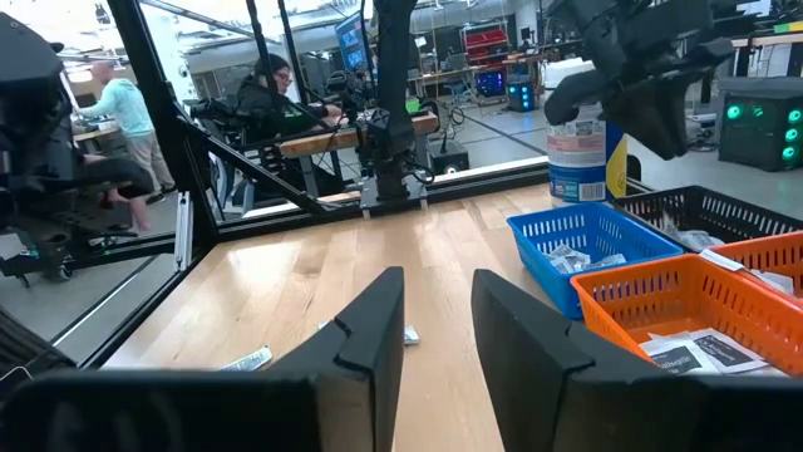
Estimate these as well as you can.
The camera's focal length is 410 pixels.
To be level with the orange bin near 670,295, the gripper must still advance 22.3cm.
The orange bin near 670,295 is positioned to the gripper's right.
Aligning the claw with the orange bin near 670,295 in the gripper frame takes 23.1cm to the right and 12.9cm down.
